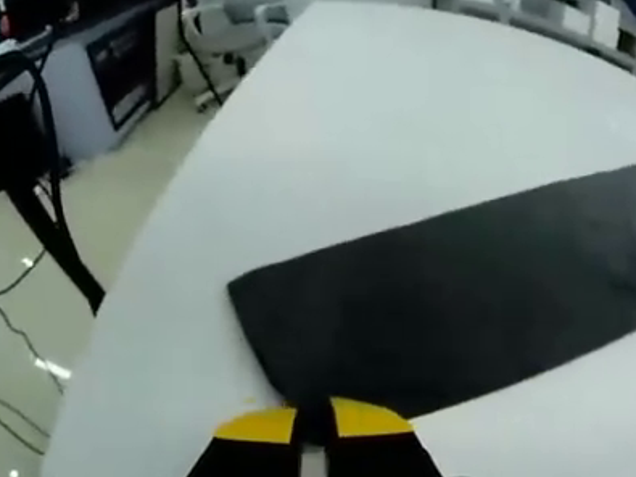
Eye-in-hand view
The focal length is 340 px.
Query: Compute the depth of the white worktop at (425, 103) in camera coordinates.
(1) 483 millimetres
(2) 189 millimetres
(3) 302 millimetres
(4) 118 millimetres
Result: (3) 302 millimetres
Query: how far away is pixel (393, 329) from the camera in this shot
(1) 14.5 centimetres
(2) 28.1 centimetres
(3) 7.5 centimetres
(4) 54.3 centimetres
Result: (1) 14.5 centimetres
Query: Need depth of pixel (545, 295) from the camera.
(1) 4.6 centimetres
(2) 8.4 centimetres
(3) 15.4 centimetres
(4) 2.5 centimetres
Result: (3) 15.4 centimetres
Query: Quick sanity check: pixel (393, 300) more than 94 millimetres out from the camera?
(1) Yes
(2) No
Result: (1) Yes
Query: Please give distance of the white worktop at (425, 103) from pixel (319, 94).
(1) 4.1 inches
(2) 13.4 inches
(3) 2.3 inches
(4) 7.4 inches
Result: (1) 4.1 inches
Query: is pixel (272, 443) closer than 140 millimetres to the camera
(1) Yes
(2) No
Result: (1) Yes
